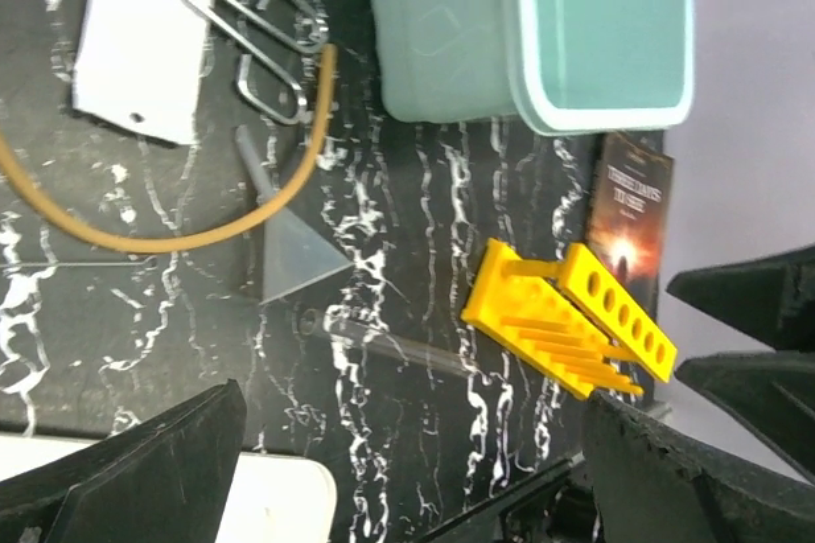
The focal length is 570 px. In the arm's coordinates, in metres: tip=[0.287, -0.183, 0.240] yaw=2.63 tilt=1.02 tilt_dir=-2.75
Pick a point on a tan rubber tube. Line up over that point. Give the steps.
Tan rubber tube: pixel (288, 190)
Spot straight below the gripper: (118, 314)
Offset right in the picture ≈ 0.089 m
Offset up in the picture ≈ 0.068 m
Picture right, in the arm's axes = (cos(yaw), sin(yaw)) = (cos(2.63), sin(2.63)) = (-0.872, 0.490)
Picture up, in the arm's axes = (-sin(yaw), cos(yaw)) = (-0.490, -0.872)
Move = offset right × picture right + offset up × picture up = 0.089 × (-0.872, 0.490) + 0.068 × (-0.490, -0.872) = (-0.111, -0.016) m
New position = tip + move = (0.287, -0.183) + (-0.111, -0.016) = (0.176, -0.199) m
Length of the move = √((-0.111)² + (-0.016)²) = 0.112 m
Already lined up (within 0.02 m)? 0.112 ≥ 0.02, so no
